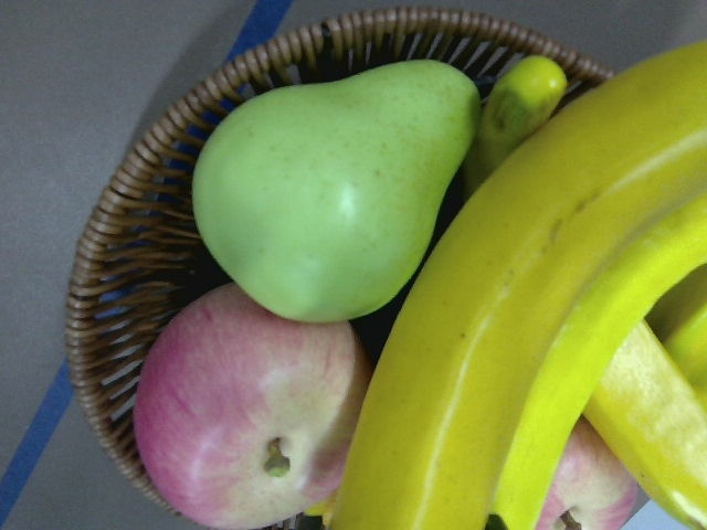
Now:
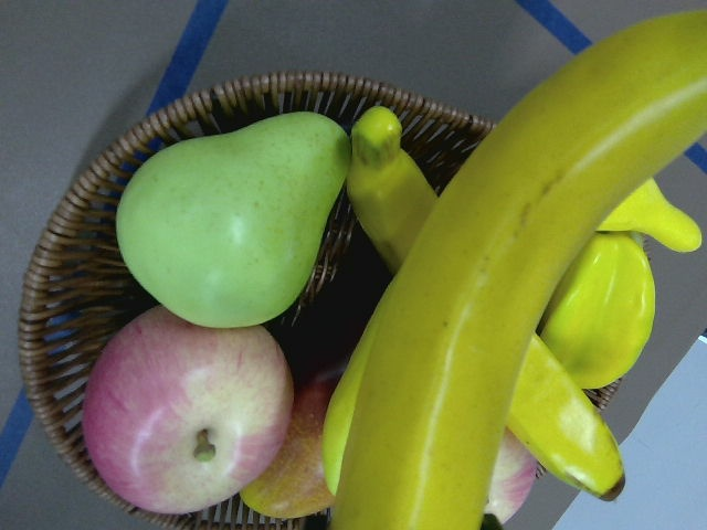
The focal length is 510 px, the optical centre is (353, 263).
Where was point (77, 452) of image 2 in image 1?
[124, 446]
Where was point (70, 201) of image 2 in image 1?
[139, 154]
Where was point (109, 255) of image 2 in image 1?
[174, 223]
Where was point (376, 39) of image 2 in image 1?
out of view
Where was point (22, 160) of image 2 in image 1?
[79, 102]
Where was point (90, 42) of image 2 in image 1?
out of view
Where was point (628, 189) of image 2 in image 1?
moved
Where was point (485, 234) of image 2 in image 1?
moved
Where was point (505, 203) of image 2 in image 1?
moved
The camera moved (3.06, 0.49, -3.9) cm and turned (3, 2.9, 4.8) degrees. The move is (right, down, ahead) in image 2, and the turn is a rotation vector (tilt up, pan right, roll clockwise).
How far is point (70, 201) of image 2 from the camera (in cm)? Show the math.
Match in image 1: (139, 154)
Lens distortion: small
With the camera's turn undone = (139, 154) rotated by (-3, -2.9, -4.8) degrees = (103, 199)
Parallax in x = 103 - 70 = 33 px
Pixels from centre = 103 - 353 = -250 px
Depth = (focal length * move right - pixels from centre * move ahead) / parallax = (510 * 3.06 - (-250) * (-3.9)) / 33 = (1560.6 - 975) / 33 = 585.6 / 33 = 17.7 cm
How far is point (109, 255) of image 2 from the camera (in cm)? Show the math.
Match in image 1: (174, 223)
Lens distortion: small
With the camera's turn undone = (174, 223) rotated by (-3, -2.9, -4.8) degrees = (143, 266)
Parallax in x = 143 - 109 = 34 px
Pixels from centre = 143 - 353 = -210 px
Depth = (focal length * move right - pixels from centre * move ahead) / parallax = (510 * 3.06 - (-210) * (-3.9)) / 34 = (1560.6 - 819) / 34 = 741.6 / 34 = 21.8 cm
